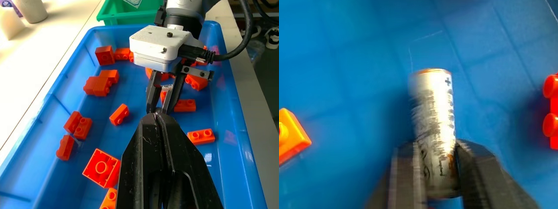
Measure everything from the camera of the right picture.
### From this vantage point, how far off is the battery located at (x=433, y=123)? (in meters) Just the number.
0.094

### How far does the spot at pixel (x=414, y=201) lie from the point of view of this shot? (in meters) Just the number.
0.063

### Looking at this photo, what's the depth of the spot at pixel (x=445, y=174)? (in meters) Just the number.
0.090

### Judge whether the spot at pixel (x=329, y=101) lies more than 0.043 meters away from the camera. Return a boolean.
True

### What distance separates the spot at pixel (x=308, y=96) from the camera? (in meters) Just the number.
0.107

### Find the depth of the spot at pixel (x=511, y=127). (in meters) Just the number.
0.109

